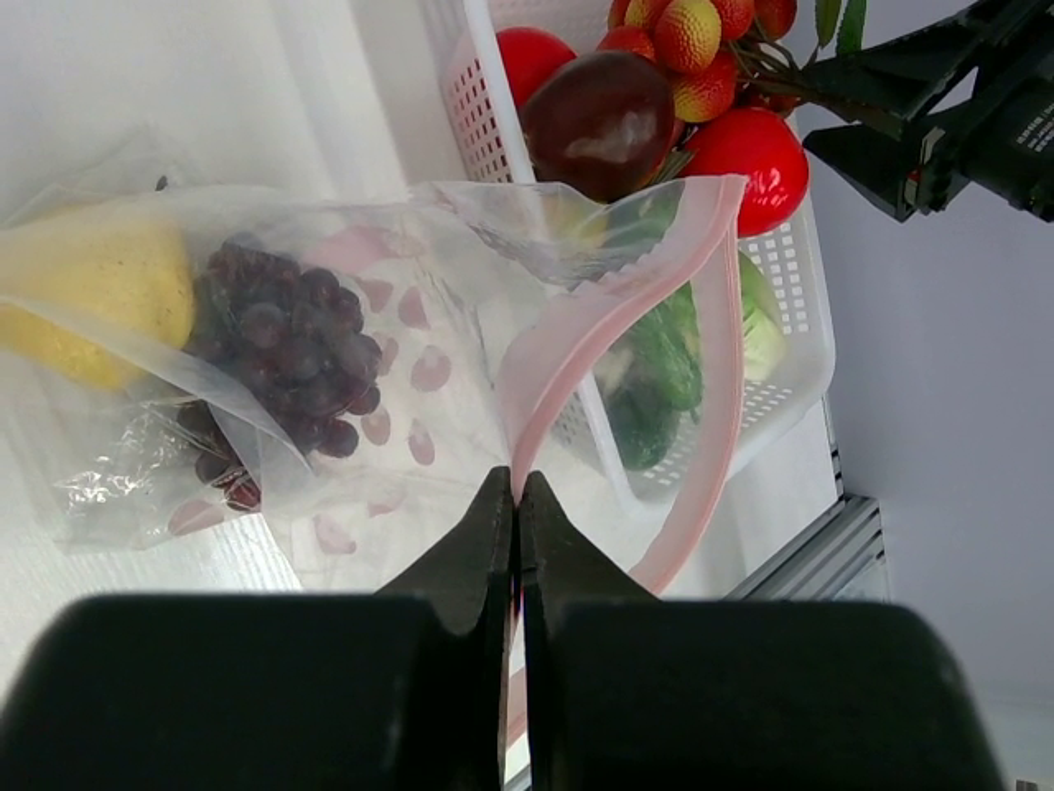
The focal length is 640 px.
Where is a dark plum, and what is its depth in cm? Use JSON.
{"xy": [596, 119], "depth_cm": 33.2}
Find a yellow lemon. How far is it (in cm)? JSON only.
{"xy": [99, 280], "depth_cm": 27.0}
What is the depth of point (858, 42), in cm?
38.9
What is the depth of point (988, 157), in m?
0.345
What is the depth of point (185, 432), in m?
0.319
